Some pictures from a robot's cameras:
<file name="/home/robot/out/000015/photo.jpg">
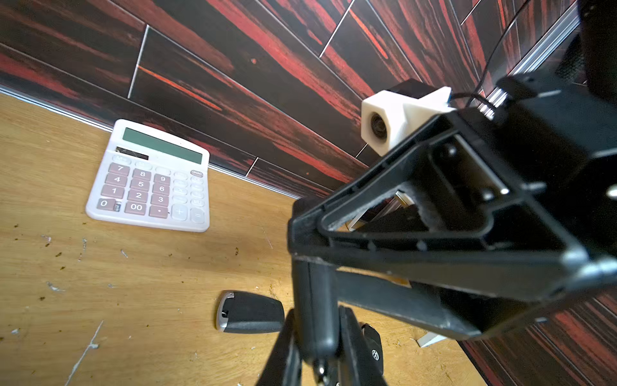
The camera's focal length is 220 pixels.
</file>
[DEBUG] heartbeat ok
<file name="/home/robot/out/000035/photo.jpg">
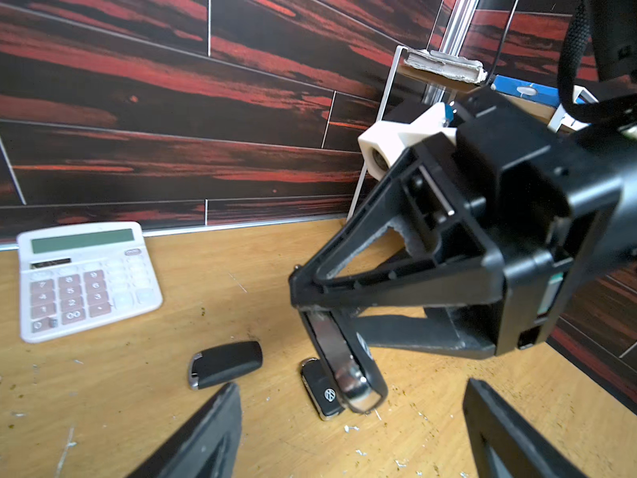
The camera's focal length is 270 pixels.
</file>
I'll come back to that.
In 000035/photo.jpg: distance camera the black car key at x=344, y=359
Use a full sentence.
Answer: The black car key at x=344, y=359 sits 4.0 inches from the camera.
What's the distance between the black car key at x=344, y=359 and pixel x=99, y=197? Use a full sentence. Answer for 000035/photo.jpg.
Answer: A string stretched from the black car key at x=344, y=359 to pixel x=99, y=197 would measure 20.1 inches.
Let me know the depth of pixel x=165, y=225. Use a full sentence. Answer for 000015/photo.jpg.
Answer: Pixel x=165, y=225 appears at a camera distance of 9.9 inches.
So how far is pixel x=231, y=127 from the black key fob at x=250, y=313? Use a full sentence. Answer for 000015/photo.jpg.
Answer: distance from pixel x=231, y=127 to the black key fob at x=250, y=313 is roughly 12.7 inches
